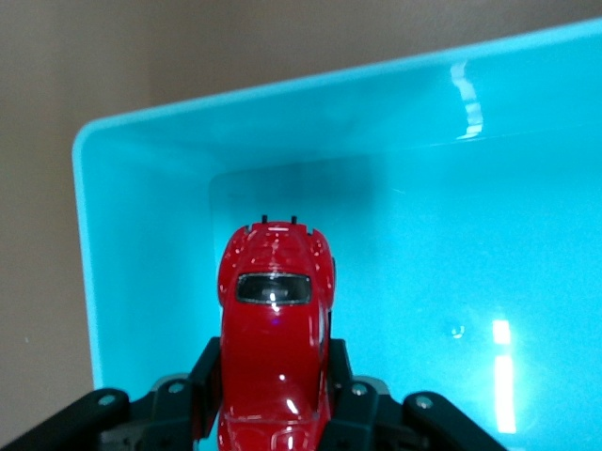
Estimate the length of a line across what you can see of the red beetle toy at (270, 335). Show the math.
Physical size: about 4.1 cm
Opposite edges: (221, 335), (329, 335)
Apparent size = 329 - 221 = 108 px
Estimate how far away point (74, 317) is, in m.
0.273
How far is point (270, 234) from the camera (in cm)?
14.5
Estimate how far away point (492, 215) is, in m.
0.207
